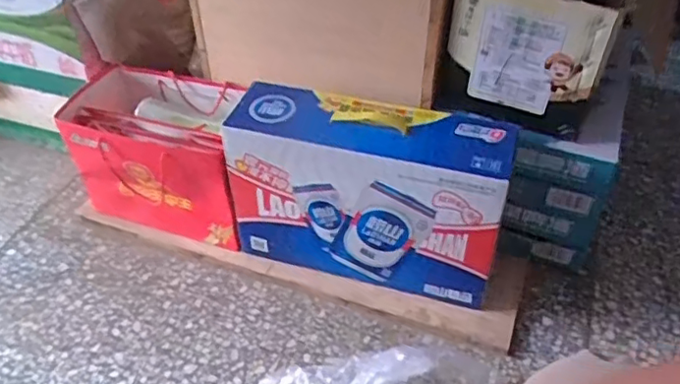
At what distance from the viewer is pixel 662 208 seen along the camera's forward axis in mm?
1133

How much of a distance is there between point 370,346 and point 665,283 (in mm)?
511

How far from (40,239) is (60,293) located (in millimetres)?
159

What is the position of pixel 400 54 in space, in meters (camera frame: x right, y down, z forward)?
(0.093, -0.210, 0.926)

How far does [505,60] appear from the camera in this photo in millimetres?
844

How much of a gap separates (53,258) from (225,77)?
0.46 meters

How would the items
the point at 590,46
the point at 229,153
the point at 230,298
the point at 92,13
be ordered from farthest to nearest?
the point at 92,13 → the point at 230,298 → the point at 229,153 → the point at 590,46

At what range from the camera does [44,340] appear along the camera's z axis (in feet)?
3.17

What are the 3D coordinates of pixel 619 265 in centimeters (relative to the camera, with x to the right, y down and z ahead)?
(48.1, 12.6, 103.9)

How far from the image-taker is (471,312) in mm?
961

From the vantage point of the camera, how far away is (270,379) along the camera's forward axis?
2.898ft

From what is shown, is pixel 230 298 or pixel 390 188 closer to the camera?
pixel 390 188

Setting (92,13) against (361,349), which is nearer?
(361,349)

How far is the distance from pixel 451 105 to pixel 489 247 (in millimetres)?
225

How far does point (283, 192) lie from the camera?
36.46 inches

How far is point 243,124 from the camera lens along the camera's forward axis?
2.887ft

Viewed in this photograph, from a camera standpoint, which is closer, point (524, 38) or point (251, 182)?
point (524, 38)

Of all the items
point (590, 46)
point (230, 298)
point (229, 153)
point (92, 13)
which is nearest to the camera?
point (590, 46)

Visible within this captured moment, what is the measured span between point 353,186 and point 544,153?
28.4 centimetres

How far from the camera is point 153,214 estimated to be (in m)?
1.08

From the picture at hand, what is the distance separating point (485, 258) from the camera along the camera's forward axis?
87.8cm

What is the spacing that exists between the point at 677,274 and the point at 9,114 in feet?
4.49

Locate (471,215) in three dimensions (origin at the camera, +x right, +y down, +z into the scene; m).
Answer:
(0.181, 0.032, 0.832)
